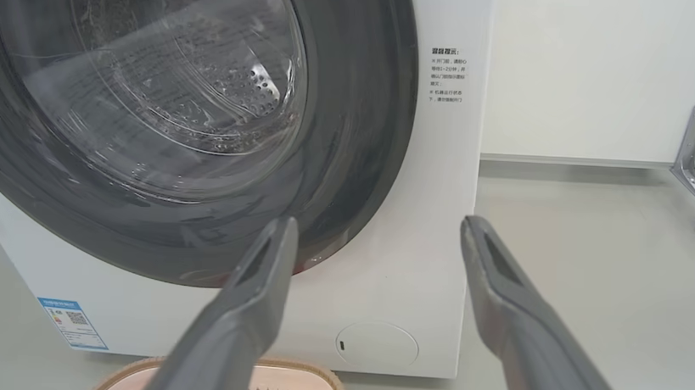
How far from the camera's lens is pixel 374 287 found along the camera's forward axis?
0.491 meters

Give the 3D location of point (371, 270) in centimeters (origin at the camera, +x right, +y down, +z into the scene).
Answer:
(2.7, 8.7, 47.9)

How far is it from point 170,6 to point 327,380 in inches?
15.86

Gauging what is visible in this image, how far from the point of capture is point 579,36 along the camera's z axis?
2.808 ft

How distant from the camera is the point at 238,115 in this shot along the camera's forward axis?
1.520ft

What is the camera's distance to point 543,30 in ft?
2.851

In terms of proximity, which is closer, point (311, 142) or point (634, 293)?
point (311, 142)

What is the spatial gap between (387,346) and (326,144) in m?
0.292

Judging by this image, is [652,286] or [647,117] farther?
[647,117]

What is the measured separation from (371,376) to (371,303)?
17.9cm

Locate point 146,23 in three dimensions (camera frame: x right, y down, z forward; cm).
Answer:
(-19.3, -16.6, 43.7)

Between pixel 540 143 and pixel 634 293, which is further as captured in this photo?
pixel 540 143

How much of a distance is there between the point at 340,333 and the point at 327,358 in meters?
0.055

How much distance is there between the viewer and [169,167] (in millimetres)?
482

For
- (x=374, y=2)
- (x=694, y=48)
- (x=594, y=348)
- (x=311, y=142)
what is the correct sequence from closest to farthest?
1. (x=374, y=2)
2. (x=311, y=142)
3. (x=594, y=348)
4. (x=694, y=48)

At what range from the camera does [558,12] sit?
0.844 m

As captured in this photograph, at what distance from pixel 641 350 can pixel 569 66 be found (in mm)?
605

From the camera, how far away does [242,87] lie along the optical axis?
0.449 meters

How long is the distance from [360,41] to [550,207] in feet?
2.634

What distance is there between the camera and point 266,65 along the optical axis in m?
0.426

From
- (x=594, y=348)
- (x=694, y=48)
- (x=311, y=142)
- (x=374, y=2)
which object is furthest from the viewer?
(x=694, y=48)

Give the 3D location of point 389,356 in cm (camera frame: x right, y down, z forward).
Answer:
(5.5, 21.7, 54.9)

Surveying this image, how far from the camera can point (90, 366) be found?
0.708m
